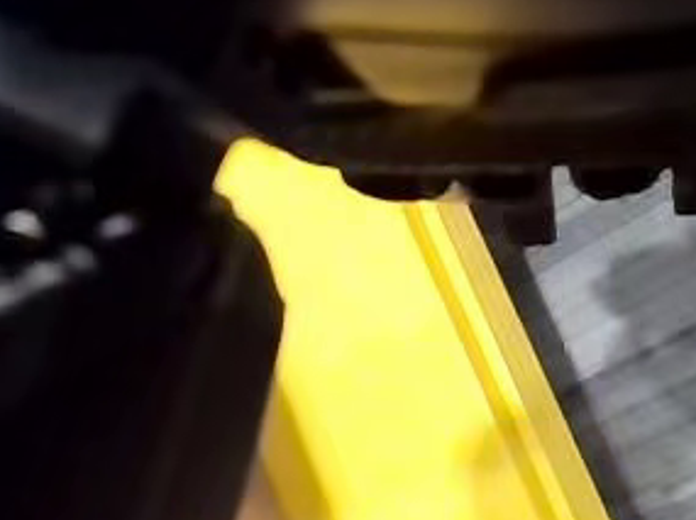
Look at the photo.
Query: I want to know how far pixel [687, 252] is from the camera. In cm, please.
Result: 56.9 cm
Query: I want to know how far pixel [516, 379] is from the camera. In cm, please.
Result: 43.0 cm
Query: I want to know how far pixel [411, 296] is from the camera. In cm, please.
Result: 44.5 cm
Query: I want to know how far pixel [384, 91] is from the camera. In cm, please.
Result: 5.8 cm
